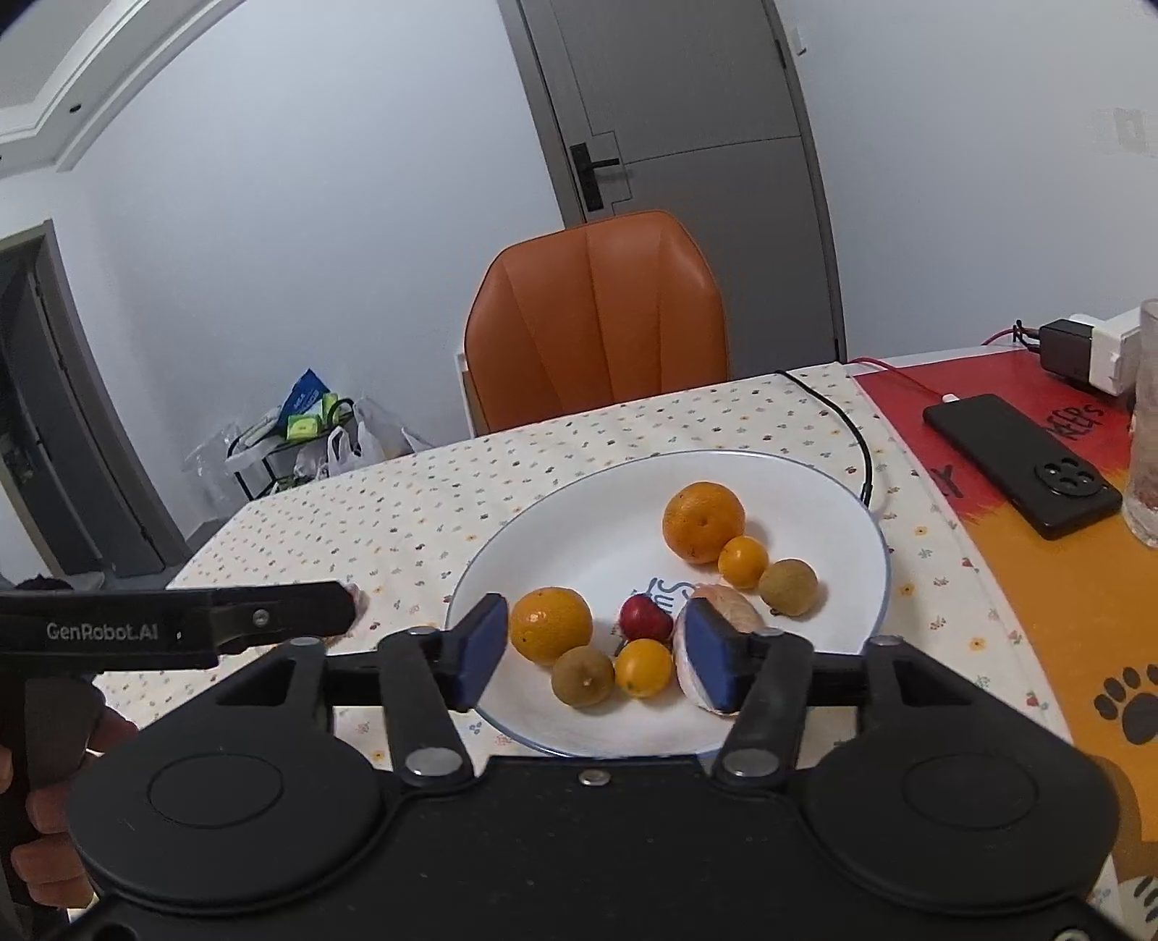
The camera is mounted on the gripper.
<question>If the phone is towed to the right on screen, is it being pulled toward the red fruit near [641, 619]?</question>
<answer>no</answer>
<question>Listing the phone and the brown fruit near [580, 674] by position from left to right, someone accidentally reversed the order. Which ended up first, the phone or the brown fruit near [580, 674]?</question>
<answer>the phone</answer>
